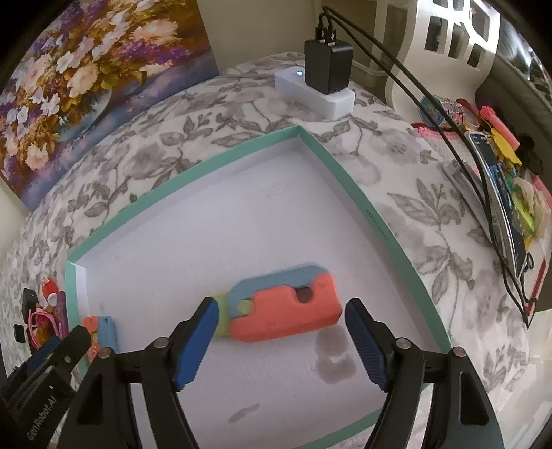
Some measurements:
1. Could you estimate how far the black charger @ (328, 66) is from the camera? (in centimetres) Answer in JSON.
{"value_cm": 16.2}
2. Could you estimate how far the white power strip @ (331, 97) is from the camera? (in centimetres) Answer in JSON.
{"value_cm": 20.0}
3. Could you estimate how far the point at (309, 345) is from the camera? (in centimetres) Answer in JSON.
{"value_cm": 13.5}
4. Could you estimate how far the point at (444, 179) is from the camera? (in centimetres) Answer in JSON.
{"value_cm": 18.0}
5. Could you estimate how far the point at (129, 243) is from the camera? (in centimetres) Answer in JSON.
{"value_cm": 17.5}
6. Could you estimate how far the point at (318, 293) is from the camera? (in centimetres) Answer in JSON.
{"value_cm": 12.2}
